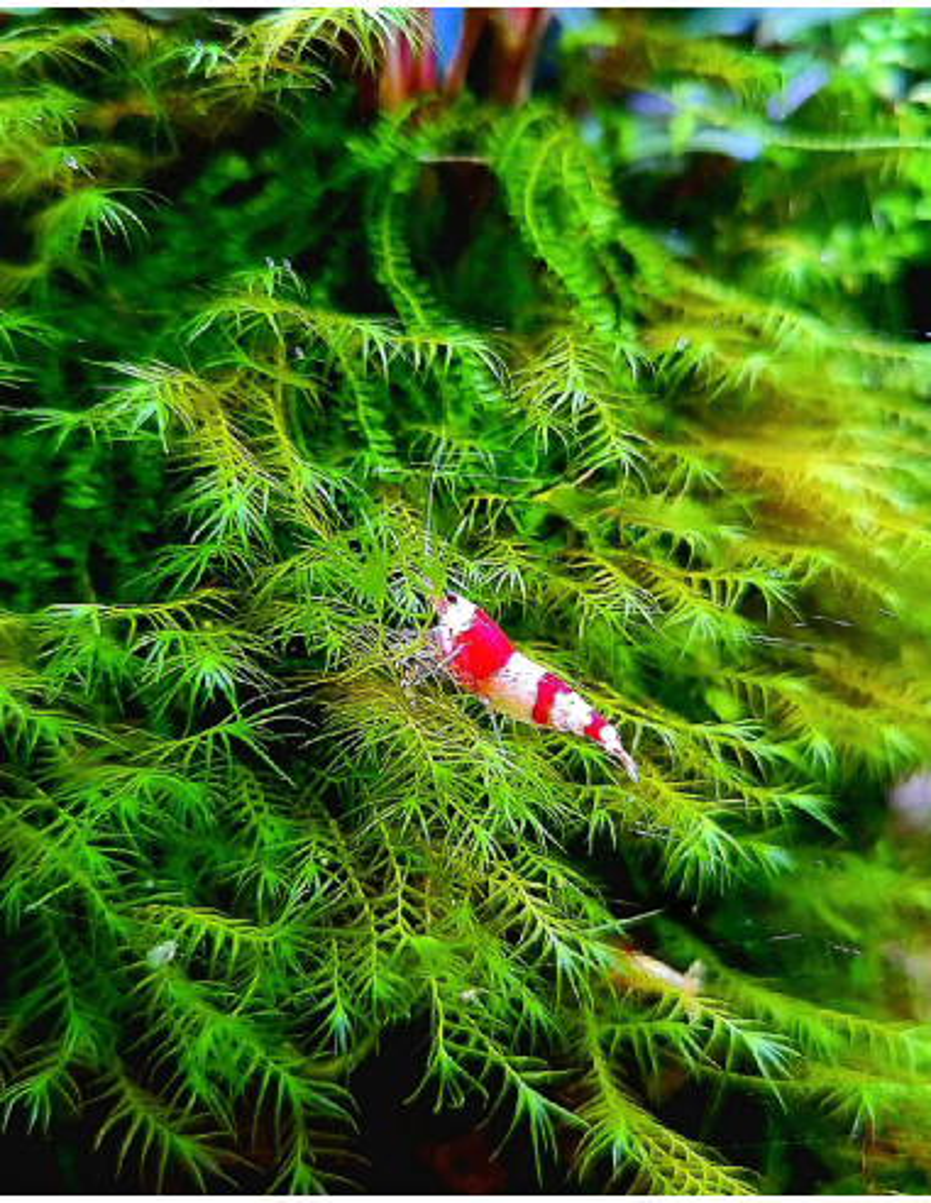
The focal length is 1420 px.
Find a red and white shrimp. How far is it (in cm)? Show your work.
Pixel: (514, 678)
Edge pixels: (433, 605), (636, 768)
Apparent size = sqrt((636 - 433)^2 + (768 - 605)^2) = 260 px
Physical size: about 2.0 cm
Distance = focal length * physical size / apparent size = 1420 * 2.0 / 260 = 10.9 cm
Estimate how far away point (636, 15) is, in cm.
12.0
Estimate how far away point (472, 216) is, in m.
0.124
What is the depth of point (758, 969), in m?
0.118
